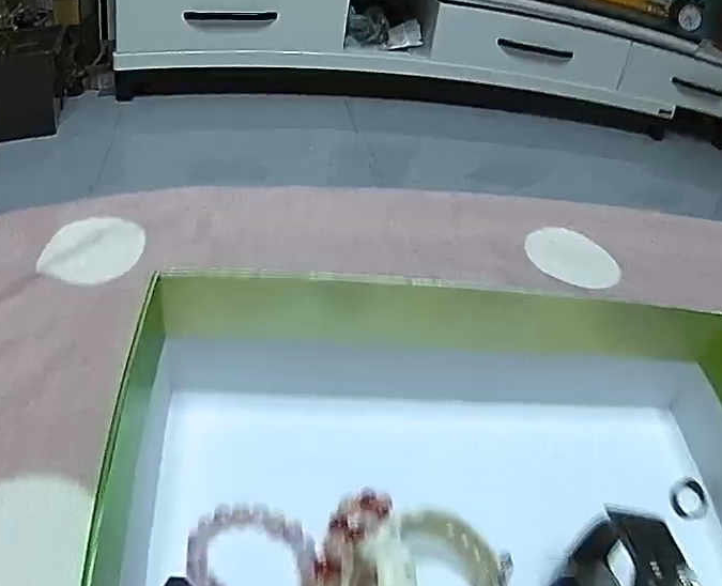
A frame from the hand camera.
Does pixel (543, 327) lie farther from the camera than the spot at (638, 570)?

Yes

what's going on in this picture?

an open box with a green rim and white inside sits on a pink cloth with white spots, holding beaded bracelets and some black items, with white drawers across the floor behind it.

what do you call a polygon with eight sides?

a polygon with eight sides is called an octagon.

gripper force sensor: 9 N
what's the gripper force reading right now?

9 newtons

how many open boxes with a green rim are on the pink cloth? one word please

one

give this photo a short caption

bracelets and accessories in a green-rimmed box

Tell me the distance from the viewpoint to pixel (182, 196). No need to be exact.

Roughly 0.44 meters.

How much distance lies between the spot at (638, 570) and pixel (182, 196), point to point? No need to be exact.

Around 0.36 meters, point to point.

